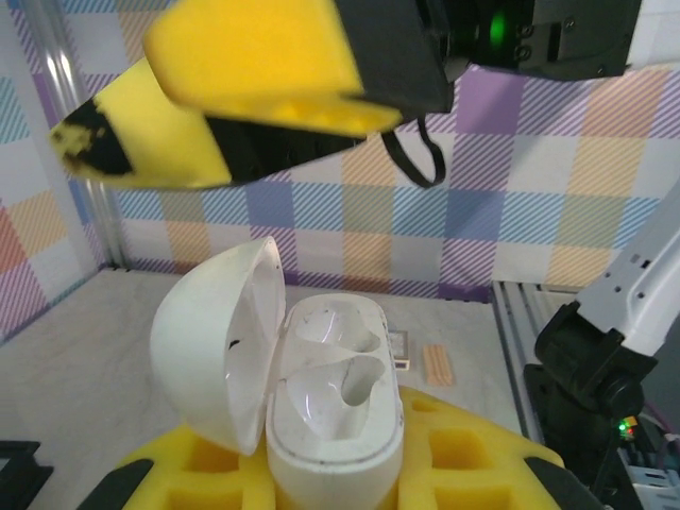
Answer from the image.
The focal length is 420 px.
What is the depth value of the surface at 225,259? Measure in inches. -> 2.8 in
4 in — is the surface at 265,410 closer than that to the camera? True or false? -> true
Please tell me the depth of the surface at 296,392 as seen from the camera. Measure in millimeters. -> 62 mm
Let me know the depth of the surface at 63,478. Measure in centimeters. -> 41.7 cm
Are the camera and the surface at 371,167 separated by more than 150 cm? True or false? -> false
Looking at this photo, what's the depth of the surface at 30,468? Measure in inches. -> 15.7 in
